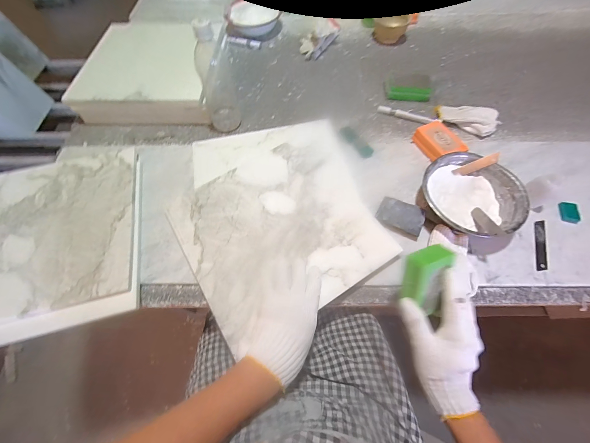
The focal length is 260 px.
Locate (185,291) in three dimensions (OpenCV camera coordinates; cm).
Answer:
(-18.0, 11.5, 42.6)

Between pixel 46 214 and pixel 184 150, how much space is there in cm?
26.5

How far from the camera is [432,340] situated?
12.43 inches

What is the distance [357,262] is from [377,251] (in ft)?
0.124

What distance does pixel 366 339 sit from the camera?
0.427 meters

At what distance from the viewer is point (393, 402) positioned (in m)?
0.355

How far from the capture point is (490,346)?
39.85 inches

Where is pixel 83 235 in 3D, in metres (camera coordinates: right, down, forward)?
(-0.362, 0.025, 0.441)

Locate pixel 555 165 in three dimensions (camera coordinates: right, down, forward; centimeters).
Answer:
(51.8, -11.2, 51.4)

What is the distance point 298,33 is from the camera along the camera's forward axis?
0.756 m

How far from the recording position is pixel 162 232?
1.510 ft

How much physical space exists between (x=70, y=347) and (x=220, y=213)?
1.124 metres

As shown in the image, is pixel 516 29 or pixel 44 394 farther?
pixel 44 394

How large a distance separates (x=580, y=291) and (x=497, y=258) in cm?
13.2

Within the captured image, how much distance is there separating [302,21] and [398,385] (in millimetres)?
931

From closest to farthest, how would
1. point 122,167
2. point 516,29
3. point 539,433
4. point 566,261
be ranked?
point 566,261 → point 122,167 → point 516,29 → point 539,433

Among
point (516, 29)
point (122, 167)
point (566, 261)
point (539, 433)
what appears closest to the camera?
point (566, 261)

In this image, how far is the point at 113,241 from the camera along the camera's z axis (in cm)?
43.8

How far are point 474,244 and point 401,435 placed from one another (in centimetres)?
30.7

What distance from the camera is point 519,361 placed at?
99.2cm

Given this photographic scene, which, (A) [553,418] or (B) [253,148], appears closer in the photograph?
(B) [253,148]

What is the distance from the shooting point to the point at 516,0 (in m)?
0.827

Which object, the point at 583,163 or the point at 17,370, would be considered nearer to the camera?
the point at 583,163
